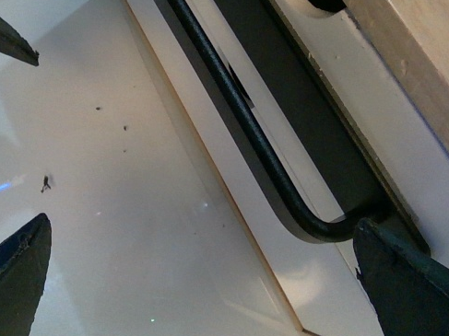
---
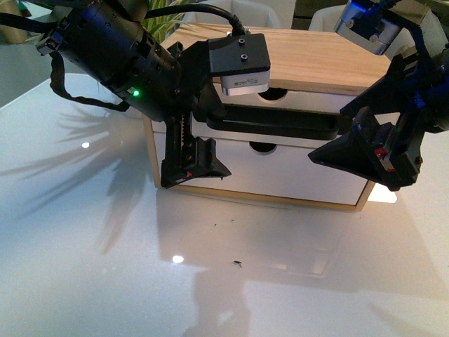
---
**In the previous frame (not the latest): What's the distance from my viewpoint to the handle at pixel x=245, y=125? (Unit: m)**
0.134 meters.

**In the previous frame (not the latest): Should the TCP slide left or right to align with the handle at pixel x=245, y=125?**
Right.

